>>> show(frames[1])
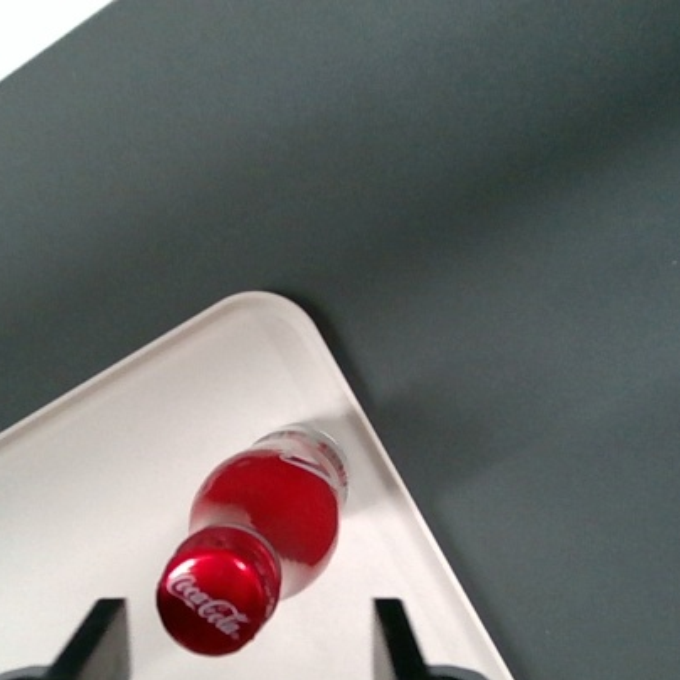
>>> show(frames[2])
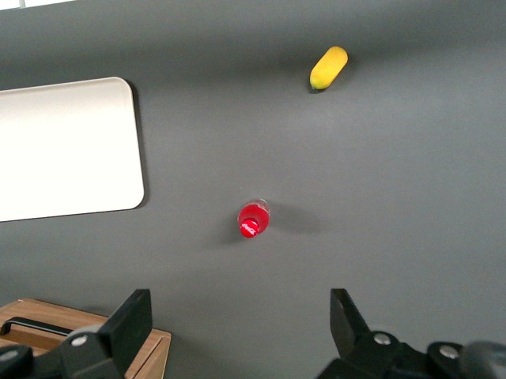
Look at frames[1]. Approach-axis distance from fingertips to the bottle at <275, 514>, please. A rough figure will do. 6 cm
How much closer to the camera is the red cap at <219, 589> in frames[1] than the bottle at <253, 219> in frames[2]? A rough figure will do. 31 cm
